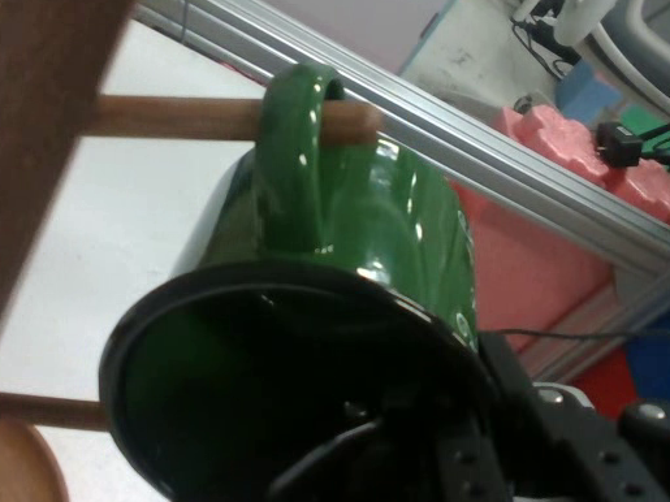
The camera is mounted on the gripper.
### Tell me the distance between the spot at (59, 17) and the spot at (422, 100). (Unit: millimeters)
about 911 millimeters

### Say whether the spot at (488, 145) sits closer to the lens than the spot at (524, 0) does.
yes

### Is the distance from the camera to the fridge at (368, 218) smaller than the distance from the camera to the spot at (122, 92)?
not visible

